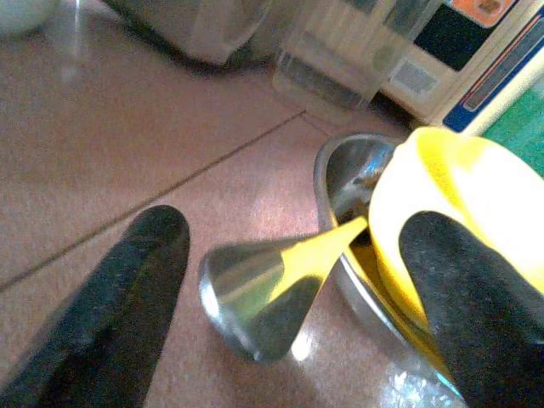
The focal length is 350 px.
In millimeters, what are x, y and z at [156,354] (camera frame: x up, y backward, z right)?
(-34, -78, -27)

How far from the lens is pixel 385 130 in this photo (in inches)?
11.33

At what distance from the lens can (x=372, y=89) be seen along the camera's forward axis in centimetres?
26.4

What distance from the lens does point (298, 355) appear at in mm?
119

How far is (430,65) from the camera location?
0.881ft

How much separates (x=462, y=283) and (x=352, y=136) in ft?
0.420

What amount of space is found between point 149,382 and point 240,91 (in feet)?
0.666

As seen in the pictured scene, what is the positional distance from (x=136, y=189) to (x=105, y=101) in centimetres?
6.2

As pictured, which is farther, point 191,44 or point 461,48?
point 461,48

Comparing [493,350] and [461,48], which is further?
[461,48]

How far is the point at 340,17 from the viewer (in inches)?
9.03

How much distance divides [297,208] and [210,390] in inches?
3.77

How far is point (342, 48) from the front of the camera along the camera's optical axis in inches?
9.52

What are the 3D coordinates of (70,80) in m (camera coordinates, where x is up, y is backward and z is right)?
(0.063, -0.172, -0.104)

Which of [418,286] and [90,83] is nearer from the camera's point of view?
[418,286]

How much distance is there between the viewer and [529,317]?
59 millimetres

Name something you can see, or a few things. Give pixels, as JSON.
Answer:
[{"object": "spoon", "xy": [264, 285]}]

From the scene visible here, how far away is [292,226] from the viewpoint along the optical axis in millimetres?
163
